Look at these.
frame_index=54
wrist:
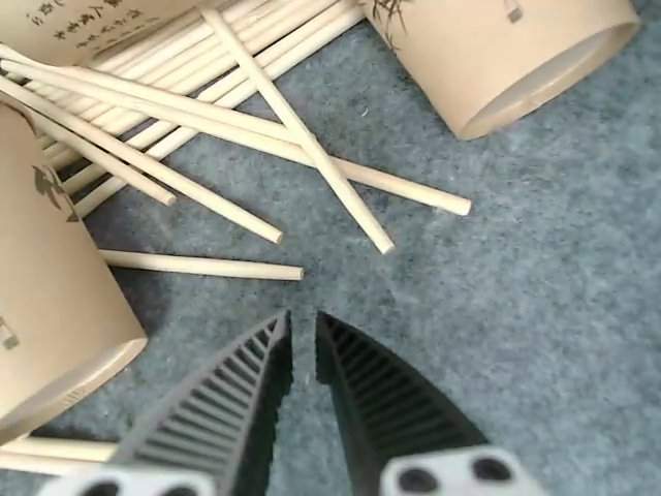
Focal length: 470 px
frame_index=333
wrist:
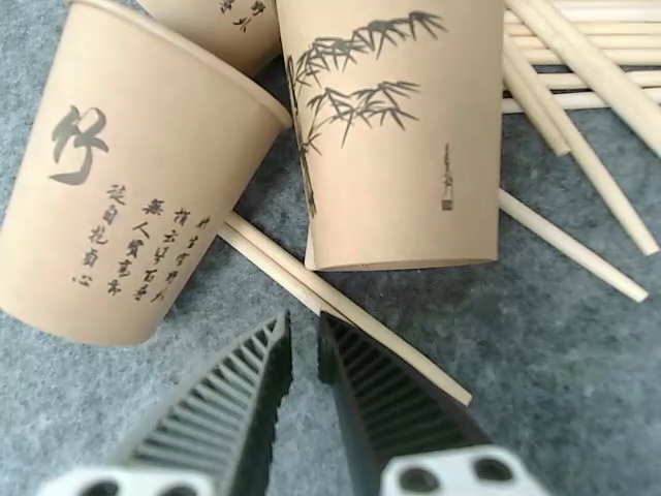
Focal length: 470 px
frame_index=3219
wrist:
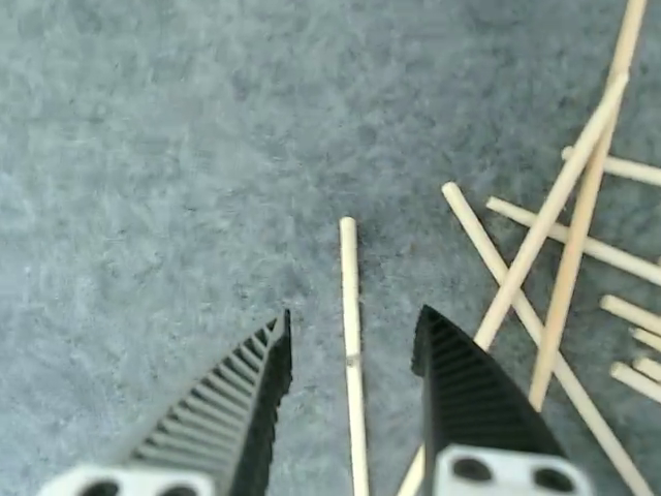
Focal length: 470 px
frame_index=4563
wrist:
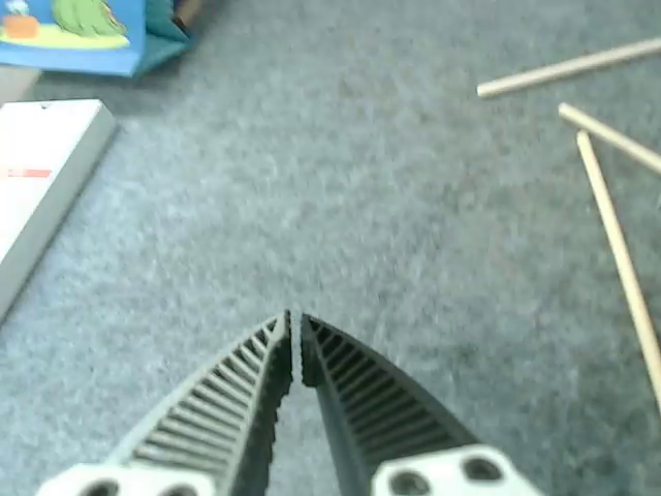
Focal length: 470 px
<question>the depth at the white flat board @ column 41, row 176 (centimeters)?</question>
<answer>Close to 31.0 cm.</answer>
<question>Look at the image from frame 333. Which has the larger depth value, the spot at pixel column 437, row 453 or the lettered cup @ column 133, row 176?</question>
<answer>The lettered cup @ column 133, row 176 is farther.</answer>
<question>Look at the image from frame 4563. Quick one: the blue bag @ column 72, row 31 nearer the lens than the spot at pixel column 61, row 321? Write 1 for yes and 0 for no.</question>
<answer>0</answer>
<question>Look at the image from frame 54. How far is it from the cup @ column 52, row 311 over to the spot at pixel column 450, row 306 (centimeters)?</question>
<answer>11.3 cm</answer>
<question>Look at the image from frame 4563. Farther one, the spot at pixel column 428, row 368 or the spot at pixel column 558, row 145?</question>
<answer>The farther one is the spot at pixel column 558, row 145.</answer>
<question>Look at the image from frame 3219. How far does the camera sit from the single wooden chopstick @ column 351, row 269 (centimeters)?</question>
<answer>Depth: 17.1 cm.</answer>
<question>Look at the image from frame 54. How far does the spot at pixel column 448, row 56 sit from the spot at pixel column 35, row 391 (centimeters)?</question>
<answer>roughly 13.4 cm</answer>
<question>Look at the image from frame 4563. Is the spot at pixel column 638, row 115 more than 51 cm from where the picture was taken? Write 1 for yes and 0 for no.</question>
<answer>0</answer>
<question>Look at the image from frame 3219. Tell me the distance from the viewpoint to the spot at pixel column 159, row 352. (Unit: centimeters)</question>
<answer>The spot at pixel column 159, row 352 sits about 18.0 cm away.</answer>
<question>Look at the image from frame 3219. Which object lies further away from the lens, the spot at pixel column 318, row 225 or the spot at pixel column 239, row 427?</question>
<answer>The spot at pixel column 318, row 225, it's more distant.</answer>
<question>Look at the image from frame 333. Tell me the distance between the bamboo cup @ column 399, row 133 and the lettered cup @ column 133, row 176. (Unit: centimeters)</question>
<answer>It's about 7.0 cm.</answer>
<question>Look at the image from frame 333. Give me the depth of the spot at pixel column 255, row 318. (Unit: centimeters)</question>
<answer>Looks like 17.0 cm.</answer>
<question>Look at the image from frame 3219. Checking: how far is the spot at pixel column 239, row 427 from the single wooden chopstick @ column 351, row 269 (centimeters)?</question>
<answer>9.2 cm</answer>
